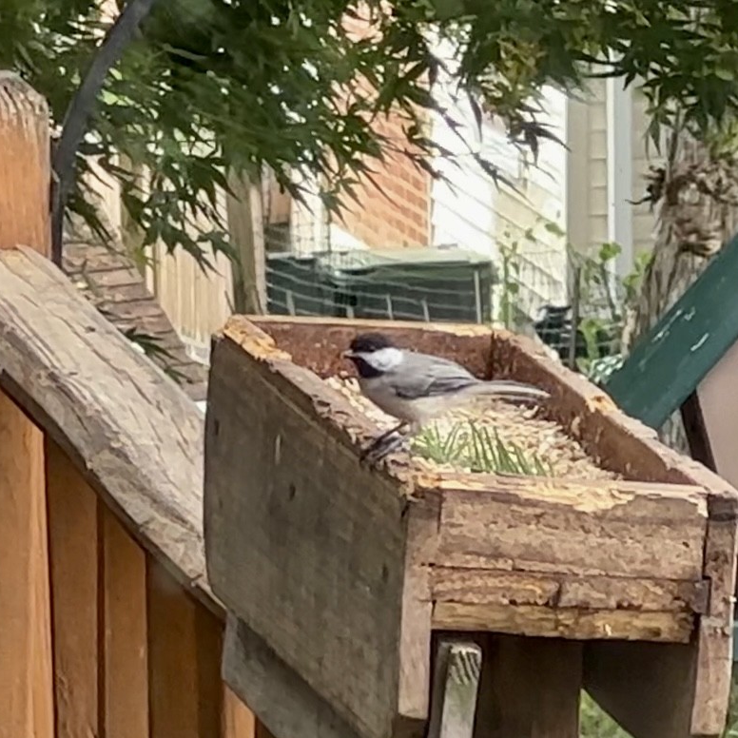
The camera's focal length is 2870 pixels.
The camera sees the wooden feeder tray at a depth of 5.0 ft.
